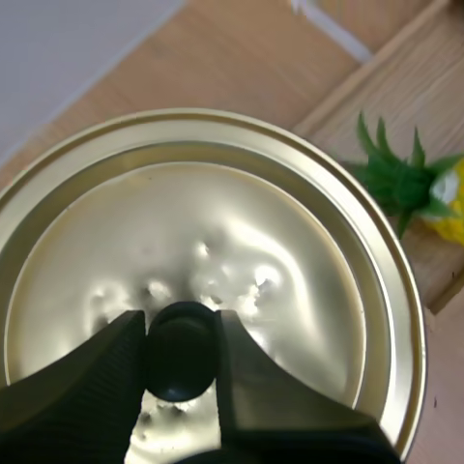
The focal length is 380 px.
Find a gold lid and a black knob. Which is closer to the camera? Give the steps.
Gold lid: pixel (194, 232), depth ≈ 15.0 cm
Black knob: pixel (181, 365), depth ≈ 11.3 cm
Compare the depths: 11.3 < 15.0
Closer to the camera: black knob
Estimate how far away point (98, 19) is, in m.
0.339
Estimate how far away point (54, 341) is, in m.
0.150
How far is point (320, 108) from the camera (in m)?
0.308
